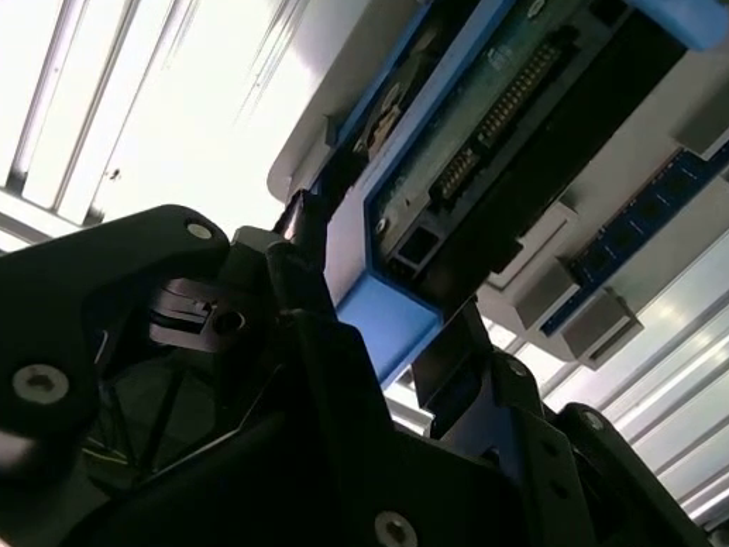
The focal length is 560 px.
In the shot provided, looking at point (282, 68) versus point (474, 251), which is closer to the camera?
point (474, 251)

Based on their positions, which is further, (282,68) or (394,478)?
(282,68)

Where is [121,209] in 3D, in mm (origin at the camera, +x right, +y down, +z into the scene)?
(-124, -33, 281)

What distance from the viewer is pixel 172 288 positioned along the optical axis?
0.330 ft

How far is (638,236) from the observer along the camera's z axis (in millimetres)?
266

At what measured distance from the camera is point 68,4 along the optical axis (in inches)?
9.16

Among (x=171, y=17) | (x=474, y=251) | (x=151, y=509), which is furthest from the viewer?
(x=171, y=17)

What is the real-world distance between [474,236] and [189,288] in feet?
0.192

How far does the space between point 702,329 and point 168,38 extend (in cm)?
32.6

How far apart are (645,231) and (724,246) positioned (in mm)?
72

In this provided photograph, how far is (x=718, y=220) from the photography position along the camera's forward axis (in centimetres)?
29.1

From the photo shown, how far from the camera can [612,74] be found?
0.102 metres

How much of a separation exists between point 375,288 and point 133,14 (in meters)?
0.191

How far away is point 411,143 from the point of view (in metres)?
0.142

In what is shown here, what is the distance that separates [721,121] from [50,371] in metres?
0.272

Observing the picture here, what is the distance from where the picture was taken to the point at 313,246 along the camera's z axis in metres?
0.134

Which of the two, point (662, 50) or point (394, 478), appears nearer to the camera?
point (394, 478)

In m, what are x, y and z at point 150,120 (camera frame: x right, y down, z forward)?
(-0.100, -0.072, 0.259)

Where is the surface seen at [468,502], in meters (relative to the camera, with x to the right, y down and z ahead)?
(0.016, 0.034, 0.083)

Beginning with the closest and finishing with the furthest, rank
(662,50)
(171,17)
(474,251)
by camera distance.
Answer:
(662,50), (474,251), (171,17)

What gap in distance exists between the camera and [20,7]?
23.2cm

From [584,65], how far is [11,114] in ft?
0.844

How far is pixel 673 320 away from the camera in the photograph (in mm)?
327
